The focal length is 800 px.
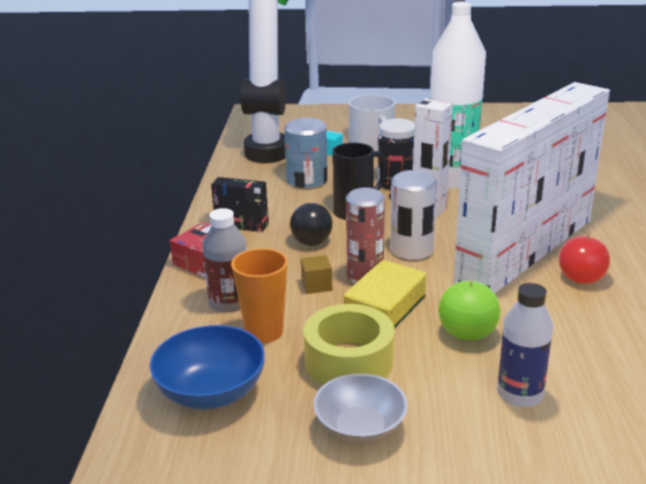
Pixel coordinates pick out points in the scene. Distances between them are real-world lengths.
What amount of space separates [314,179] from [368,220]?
349mm

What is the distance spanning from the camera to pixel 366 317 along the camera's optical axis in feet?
3.27

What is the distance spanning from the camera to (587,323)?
3.449ft

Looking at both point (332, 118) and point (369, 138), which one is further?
point (332, 118)

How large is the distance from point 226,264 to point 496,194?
0.36 meters

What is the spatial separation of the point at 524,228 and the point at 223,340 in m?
0.45

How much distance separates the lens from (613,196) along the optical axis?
137.5 centimetres

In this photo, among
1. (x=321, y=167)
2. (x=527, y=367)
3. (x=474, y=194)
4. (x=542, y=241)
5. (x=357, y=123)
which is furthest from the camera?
(x=357, y=123)

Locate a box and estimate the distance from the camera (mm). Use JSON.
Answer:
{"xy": [434, 144], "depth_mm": 1264}

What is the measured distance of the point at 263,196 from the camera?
1.27m

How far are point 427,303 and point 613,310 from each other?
0.25m

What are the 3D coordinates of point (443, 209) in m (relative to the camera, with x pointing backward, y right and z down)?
(-1.336, 0.201, -0.055)

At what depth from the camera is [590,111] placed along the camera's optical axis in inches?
45.69

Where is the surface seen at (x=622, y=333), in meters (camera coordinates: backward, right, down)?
(-1.030, 0.383, 0.117)

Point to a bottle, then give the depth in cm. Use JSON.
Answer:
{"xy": [219, 261], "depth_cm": 105.1}

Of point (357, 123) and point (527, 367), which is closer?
point (527, 367)

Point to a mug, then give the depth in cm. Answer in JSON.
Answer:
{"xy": [369, 119], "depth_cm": 153.7}

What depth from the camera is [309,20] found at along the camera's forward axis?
2.43 meters

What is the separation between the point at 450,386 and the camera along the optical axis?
3.104 feet

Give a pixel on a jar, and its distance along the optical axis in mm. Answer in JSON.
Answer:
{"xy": [396, 148], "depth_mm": 1367}

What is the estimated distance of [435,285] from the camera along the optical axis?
3.741ft
